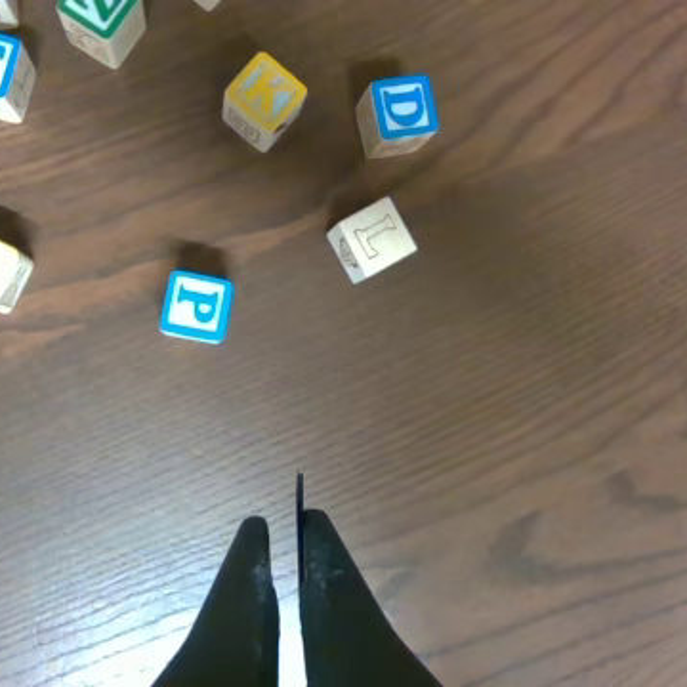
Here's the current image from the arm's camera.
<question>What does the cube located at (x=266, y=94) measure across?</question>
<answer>3.4cm</answer>
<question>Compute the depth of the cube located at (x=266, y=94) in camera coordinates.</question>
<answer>30.3cm</answer>
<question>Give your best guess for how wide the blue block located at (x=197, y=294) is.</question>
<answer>3.0cm</answer>
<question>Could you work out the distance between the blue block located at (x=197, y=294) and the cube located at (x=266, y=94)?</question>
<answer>10.4cm</answer>
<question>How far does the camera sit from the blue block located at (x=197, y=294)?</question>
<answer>29.3cm</answer>
